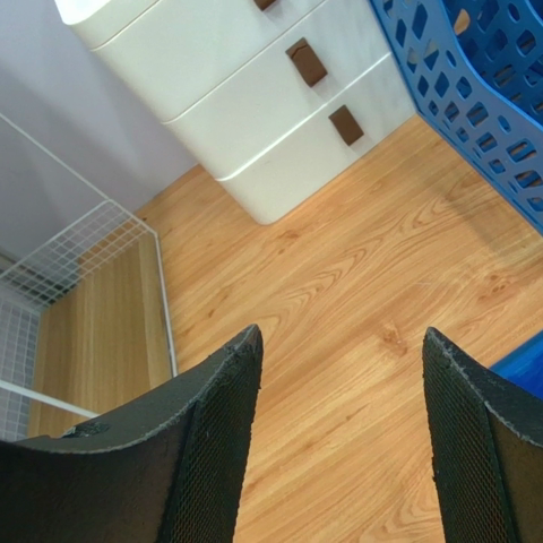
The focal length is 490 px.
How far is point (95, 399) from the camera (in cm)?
49.4
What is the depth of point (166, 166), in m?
0.67
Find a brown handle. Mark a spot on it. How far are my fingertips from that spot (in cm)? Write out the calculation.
Where the fingertips would meet: pixel (341, 337), depth ~ 14.9 cm
Brown handle: pixel (301, 53), depth ~ 42.4 cm
Forward = object depth - fingertip depth = 42.4 - 14.9 = 27.5 cm
Right of the fingertips ~ -3.7 cm
Down from the fingertips ~ -21.3 cm
Total distance = sqrt(forward**2 + right**2 + down**2) = sqrt(27.5**2 + (-3.7)**2 + (-21.3)**2) = 35.0 cm
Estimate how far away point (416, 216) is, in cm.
44.4
